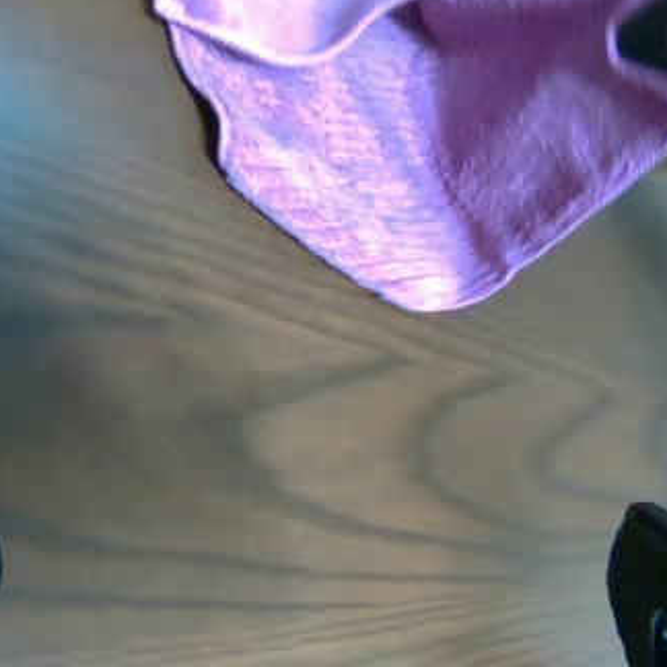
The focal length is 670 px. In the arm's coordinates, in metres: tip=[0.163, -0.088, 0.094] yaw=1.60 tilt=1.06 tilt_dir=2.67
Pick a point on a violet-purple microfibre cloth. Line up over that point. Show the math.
Violet-purple microfibre cloth: at (437, 110)
Spot straight below the gripper: (18, 555)
Gap right in the image ≈ 0.157 m
Gap up in the image ≈ 0.209 m
Image right, in the arm's axes = (cos(yaw), sin(yaw)) = (cos(1.60), sin(1.60)) = (-0.029, 1.000)
Image up, in the arm's axes = (-sin(yaw), cos(yaw)) = (-1.000, -0.029)
Move = gap right * image right + gap up * image up = 0.157 * (-0.029, 1.000) + 0.209 * (-1.000, -0.029) = (-0.214, 0.151) m
Target = tip + move = (0.163, -0.088) + (-0.214, 0.151) = (-0.051, 0.063) m
Distance to move = sqrt((-0.214)^2 + 0.151^2) = 0.262 m
Lined up to begin with (within 0.02 m)? 0.262 >= 0.02, so no
